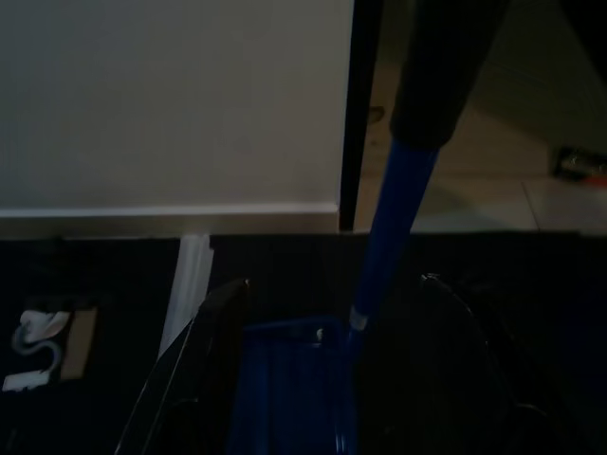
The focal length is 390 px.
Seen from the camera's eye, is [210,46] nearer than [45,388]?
Yes

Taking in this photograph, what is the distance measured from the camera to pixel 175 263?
78.4 centimetres

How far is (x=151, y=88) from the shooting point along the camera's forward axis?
537 mm

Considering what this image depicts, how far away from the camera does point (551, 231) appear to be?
799 mm

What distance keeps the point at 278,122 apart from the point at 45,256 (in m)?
0.557

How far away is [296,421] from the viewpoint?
1.979ft

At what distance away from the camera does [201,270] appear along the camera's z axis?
770 millimetres

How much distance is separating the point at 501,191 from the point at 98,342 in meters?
0.874

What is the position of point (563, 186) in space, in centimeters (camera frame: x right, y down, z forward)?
(58.2, -8.3, 85.1)

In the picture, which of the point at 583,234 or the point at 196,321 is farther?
the point at 583,234

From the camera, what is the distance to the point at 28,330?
705 millimetres

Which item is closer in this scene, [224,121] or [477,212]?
[224,121]

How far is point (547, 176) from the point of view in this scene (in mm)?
864

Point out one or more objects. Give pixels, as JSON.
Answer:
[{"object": "handle", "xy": [388, 223]}]

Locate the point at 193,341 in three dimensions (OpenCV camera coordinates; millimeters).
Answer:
(-22, 24, 77)

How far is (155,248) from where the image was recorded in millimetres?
806

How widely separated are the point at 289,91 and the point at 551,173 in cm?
67.1

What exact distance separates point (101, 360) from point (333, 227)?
0.495 meters
